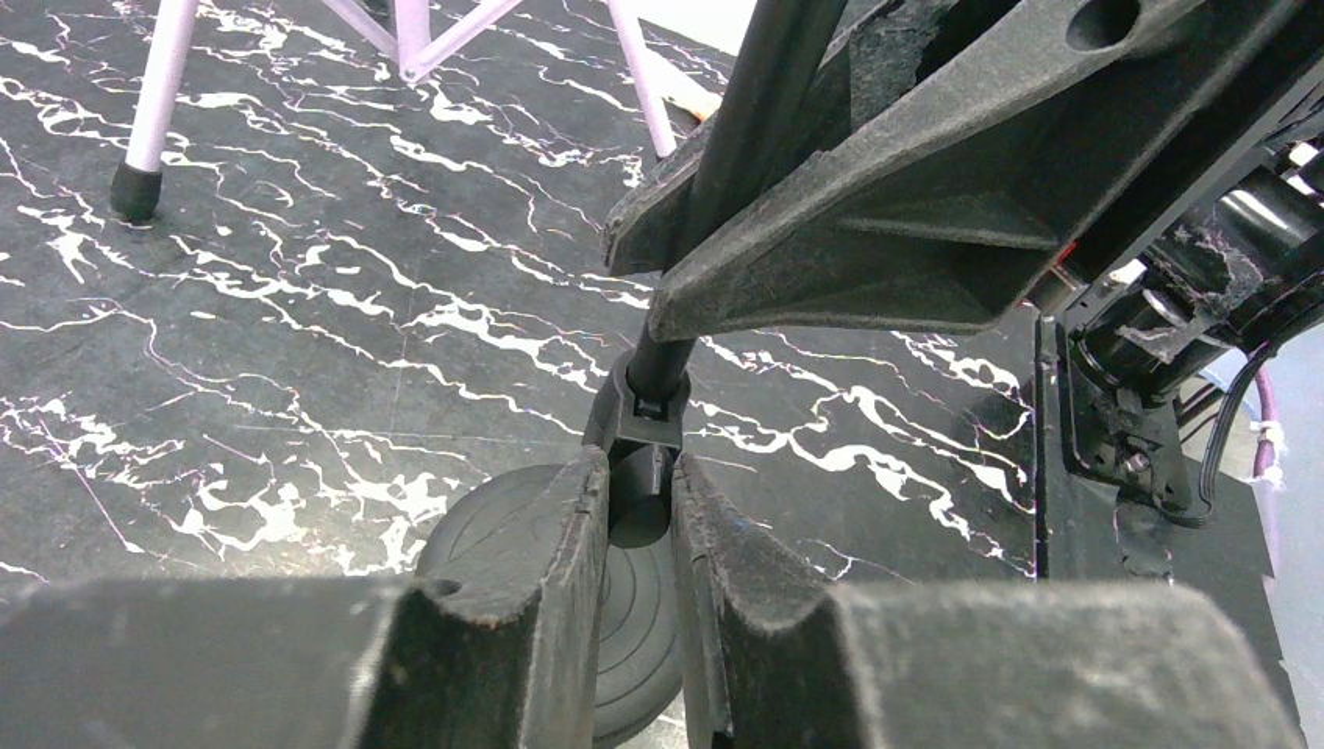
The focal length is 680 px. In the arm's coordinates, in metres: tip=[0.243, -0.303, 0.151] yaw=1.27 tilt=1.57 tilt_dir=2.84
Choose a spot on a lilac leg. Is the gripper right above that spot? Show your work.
Lilac leg: at (636, 61)
Spot straight below the gripper: (638, 461)
Offset right in the picture ≈ 0.006 m
Offset up in the picture ≈ 0.304 m
Picture right, in the arm's axes = (cos(yaw), sin(yaw)) = (cos(1.27), sin(1.27)) = (0.296, 0.955)
Picture up, in the arm's axes = (-sin(yaw), cos(yaw)) = (-0.955, 0.296)
Move = offset right * picture right + offset up * picture up = 0.006 * (0.296, 0.955) + 0.304 * (-0.955, 0.296) = (-0.289, 0.096) m
Goal = tip + move = (0.243, -0.303) + (-0.289, 0.096) = (-0.046, -0.207) m
Length of the move = sqrt((-0.289)^2 + 0.096^2) = 0.305 m
Lined up (within 0.02 m)? 0.305 >= 0.02, so no
